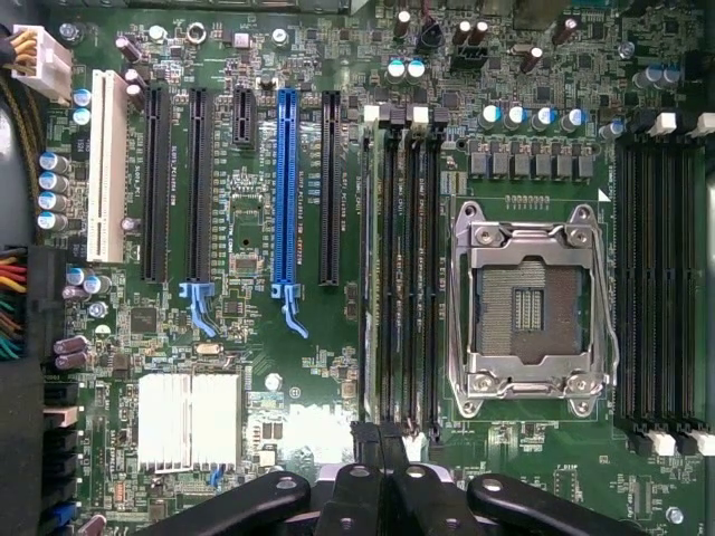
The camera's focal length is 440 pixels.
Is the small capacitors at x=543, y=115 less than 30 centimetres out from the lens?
yes

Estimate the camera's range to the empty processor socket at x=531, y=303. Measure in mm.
211 millimetres

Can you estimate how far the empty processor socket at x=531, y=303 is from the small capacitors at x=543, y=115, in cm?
8.9 centimetres

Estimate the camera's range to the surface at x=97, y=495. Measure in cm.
20.5 centimetres

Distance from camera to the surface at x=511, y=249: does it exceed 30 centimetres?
no

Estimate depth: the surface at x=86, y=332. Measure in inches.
8.1 inches

